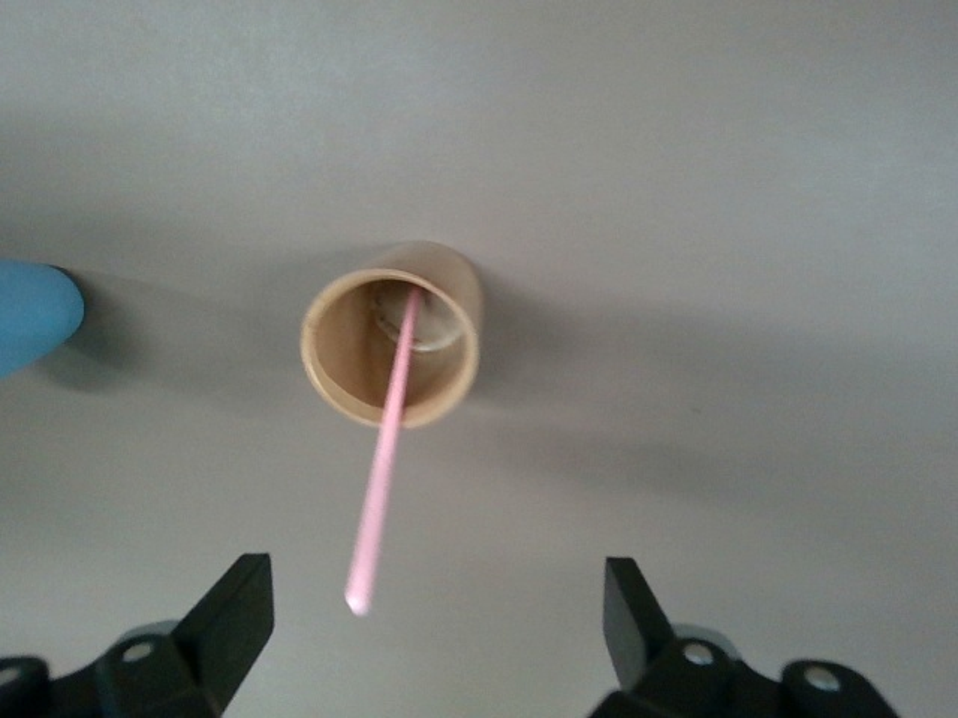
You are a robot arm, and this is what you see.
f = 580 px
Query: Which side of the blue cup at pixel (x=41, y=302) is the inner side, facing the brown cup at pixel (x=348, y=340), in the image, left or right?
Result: right
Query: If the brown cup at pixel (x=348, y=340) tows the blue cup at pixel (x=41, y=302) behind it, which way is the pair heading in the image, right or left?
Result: right
